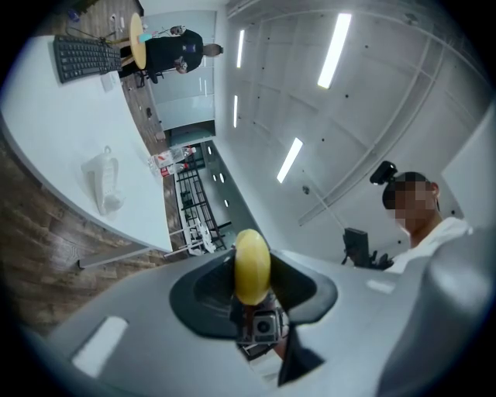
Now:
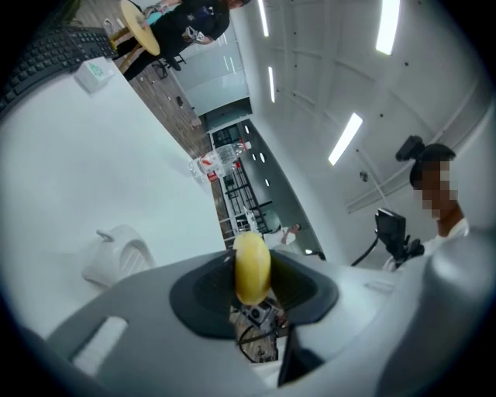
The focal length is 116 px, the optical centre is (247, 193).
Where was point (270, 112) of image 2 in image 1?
[232, 136]
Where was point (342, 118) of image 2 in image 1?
[288, 142]
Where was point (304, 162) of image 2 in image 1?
[258, 182]
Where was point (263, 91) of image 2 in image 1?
[228, 116]
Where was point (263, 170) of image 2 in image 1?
[222, 190]
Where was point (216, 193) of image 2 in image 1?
[172, 208]
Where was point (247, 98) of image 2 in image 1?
[212, 121]
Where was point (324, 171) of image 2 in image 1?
[274, 188]
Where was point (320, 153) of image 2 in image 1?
[270, 173]
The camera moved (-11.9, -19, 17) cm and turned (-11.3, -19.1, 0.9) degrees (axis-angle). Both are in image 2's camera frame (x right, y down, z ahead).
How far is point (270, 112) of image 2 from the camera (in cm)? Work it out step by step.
In image 1: (232, 136)
Lens distortion: too large to triangulate
Estimated depth ≈ 460.5 cm
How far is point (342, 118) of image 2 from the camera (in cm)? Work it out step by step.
In image 1: (288, 142)
Lens distortion: too large to triangulate
Estimated depth ≈ 201.2 cm
